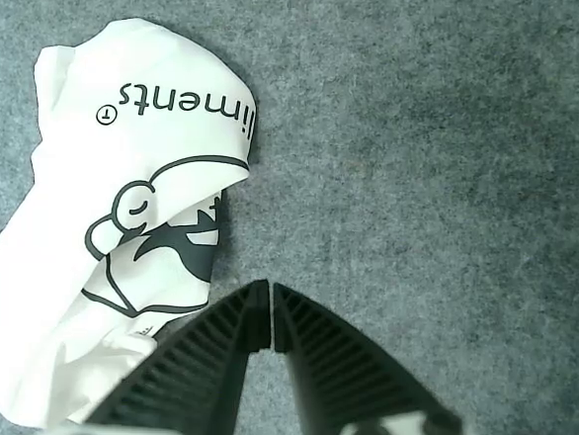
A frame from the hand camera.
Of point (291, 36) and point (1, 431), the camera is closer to point (291, 36).
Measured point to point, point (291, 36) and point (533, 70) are 13.7 cm apart.
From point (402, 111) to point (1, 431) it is 34.1 cm.
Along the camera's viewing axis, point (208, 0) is 27.0 cm out.
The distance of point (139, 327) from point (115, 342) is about 1.5 cm.
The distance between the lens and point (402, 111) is 25.7 cm.
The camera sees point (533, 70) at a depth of 24.6 cm.
